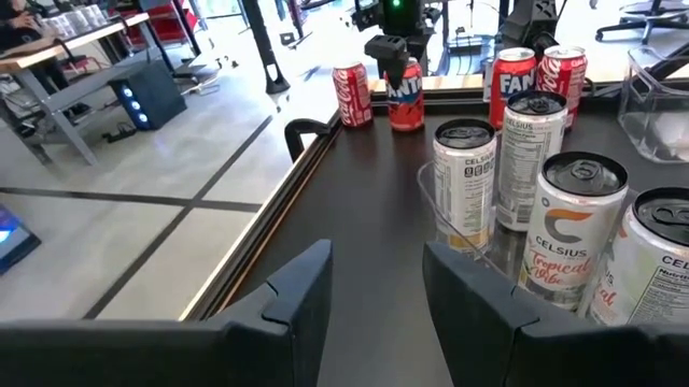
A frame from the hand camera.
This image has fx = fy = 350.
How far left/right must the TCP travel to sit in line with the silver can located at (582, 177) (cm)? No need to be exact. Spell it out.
Right by sixteen centimetres.
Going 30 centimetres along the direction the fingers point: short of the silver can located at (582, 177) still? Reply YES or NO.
NO.
